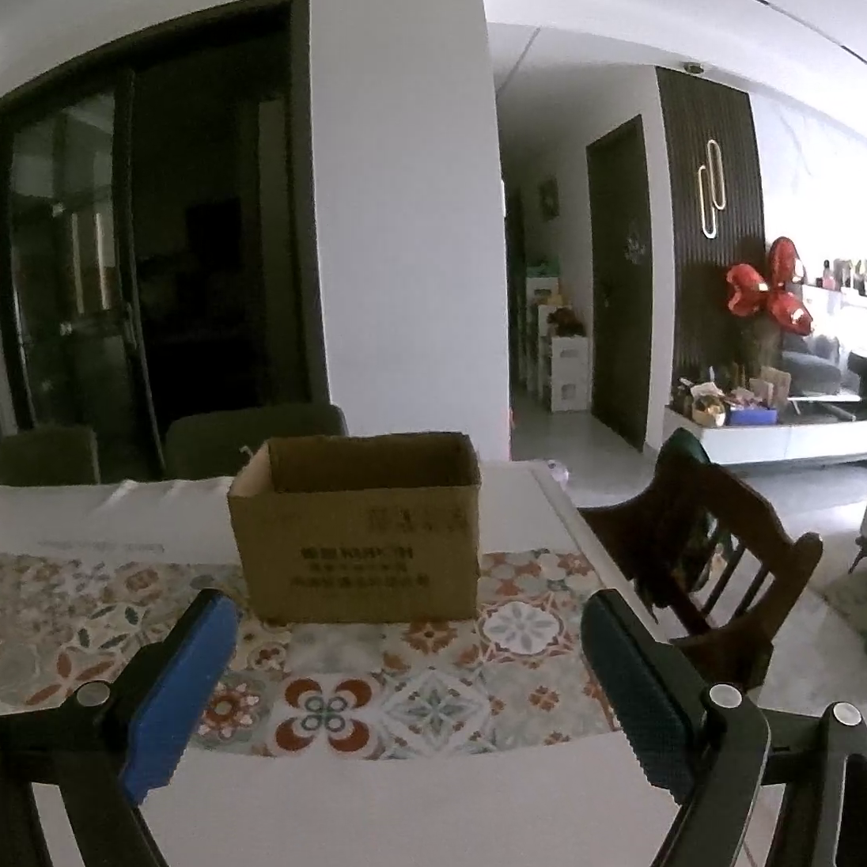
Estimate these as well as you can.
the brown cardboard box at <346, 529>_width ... 0.23 m.
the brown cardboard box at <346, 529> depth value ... 0.43 m.
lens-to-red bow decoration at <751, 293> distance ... 2.04 m.
